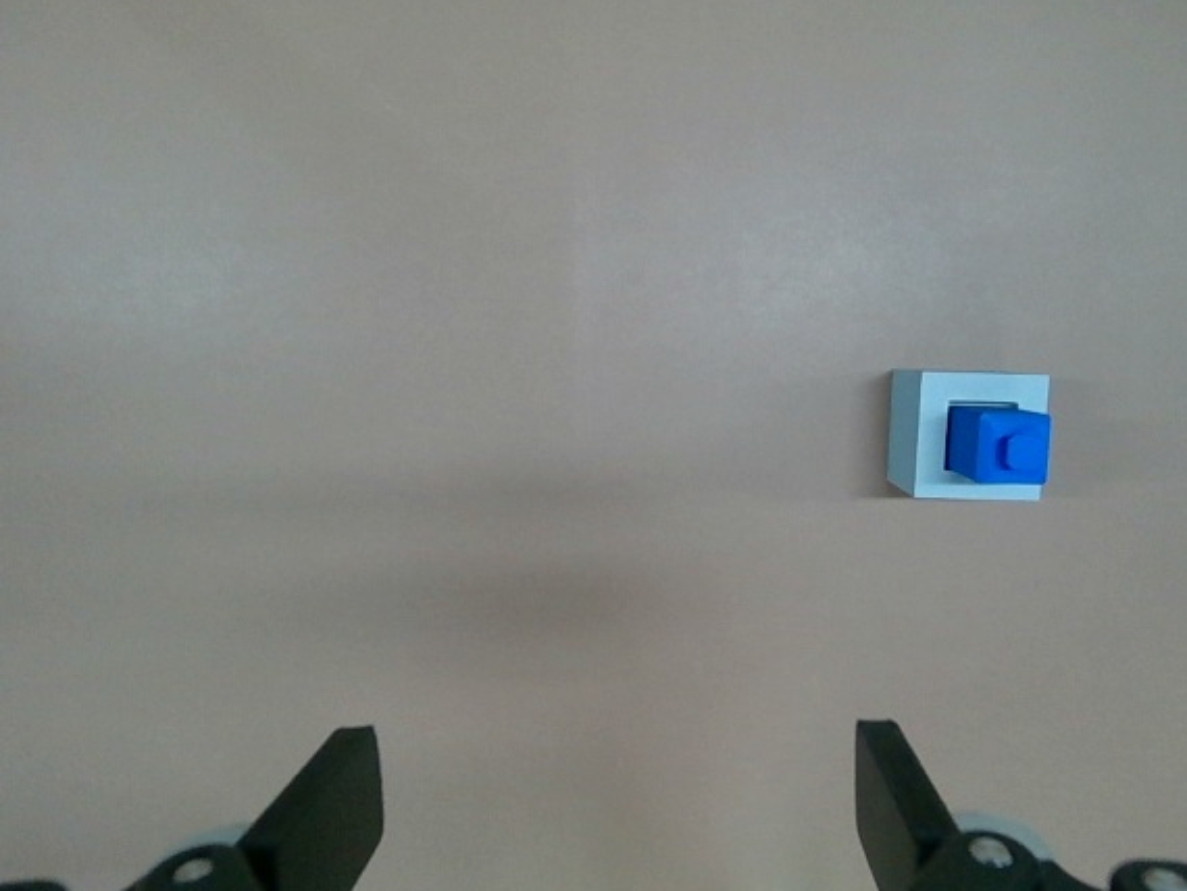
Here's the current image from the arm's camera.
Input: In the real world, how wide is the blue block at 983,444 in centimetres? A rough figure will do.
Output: 5 centimeters
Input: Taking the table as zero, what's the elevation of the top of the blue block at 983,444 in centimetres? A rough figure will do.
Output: 15 centimeters
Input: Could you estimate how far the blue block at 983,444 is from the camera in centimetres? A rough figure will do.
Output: 51 centimeters
